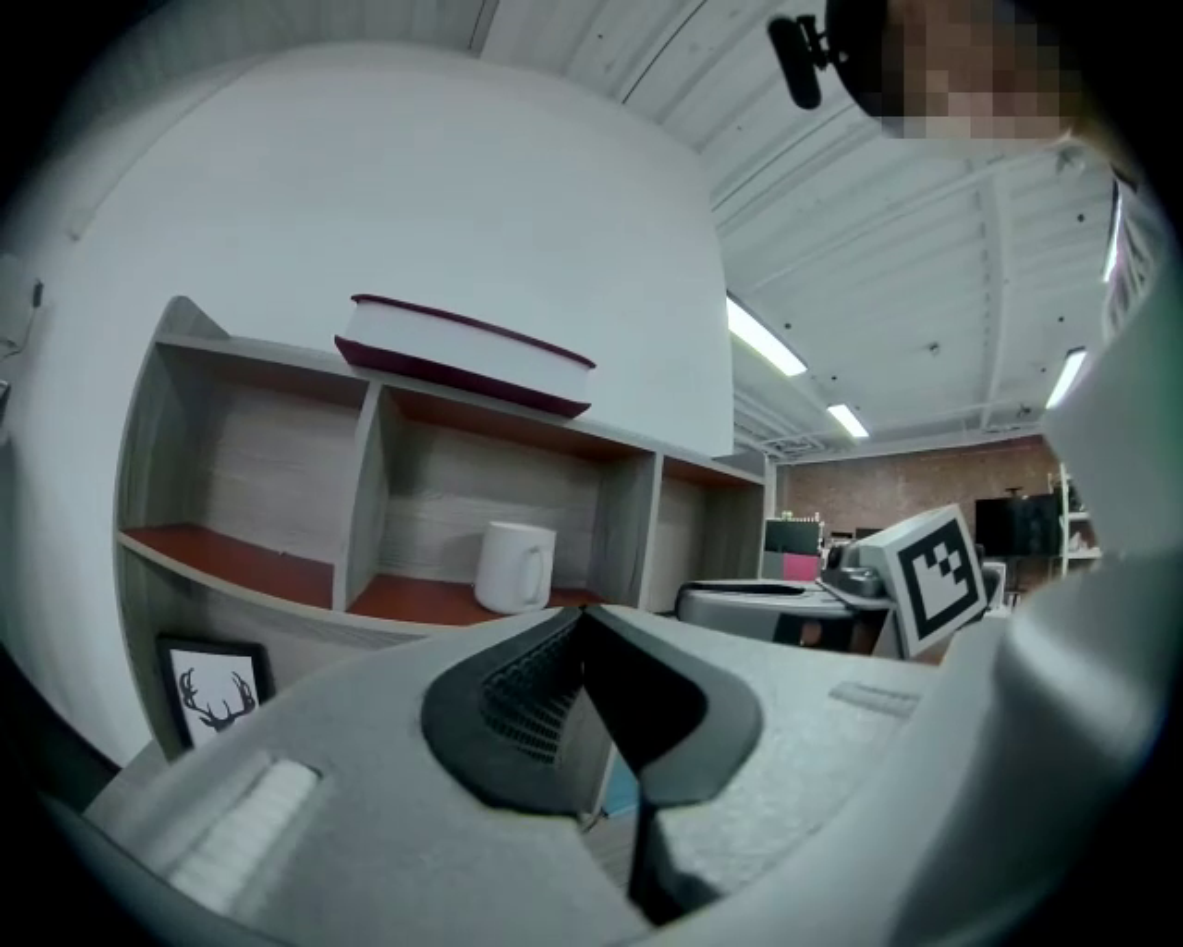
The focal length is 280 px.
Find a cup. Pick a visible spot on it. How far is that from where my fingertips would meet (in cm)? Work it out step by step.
Where the fingertips would meet: pixel (607, 598), depth ~ 11.0 cm
Cup: pixel (512, 565), depth ~ 27.2 cm
Forward = object depth - fingertip depth = 27.2 - 11.0 = 16.2 cm
Right of the fingertips ~ -8.5 cm
Down from the fingertips ~ 4.4 cm
Distance = sqrt(forward**2 + right**2 + down**2) = sqrt(16.2**2 + (-8.5)**2 + 4.4**2) = 18.8 cm
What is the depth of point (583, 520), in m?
0.43
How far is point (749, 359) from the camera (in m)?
2.55
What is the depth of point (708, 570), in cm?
50.9
